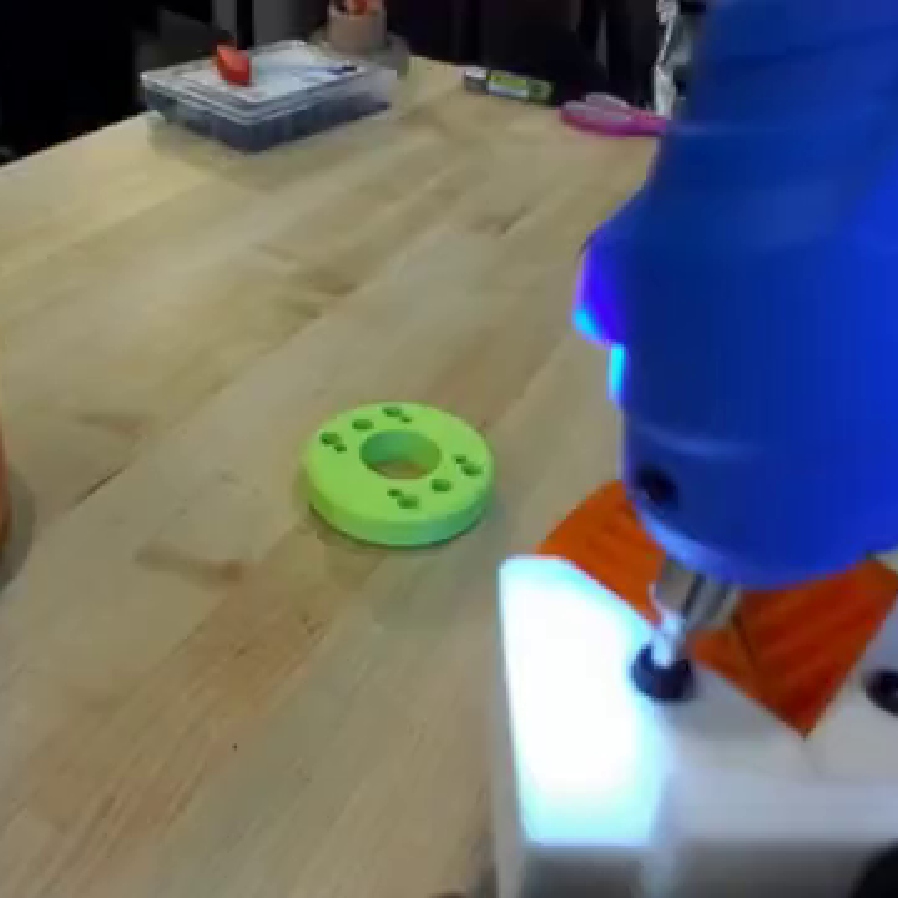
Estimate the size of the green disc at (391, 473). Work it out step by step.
True span: about 8.5 cm
Opposite edges: (305, 473), (492, 473)
Span in pixels = 492 - 305 = 187 px
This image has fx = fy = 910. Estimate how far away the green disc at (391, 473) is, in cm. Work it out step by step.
Depth = focal length * true span / span in pixels = 910 * 8.5 / 187 = 41.4 cm
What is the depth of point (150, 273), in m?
0.58
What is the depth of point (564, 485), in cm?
44.9
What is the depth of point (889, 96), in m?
0.08
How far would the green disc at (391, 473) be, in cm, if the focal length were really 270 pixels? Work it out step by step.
Depth = focal length * true span / span in pixels = 270 * 8.5 / 187 = 12.3 cm
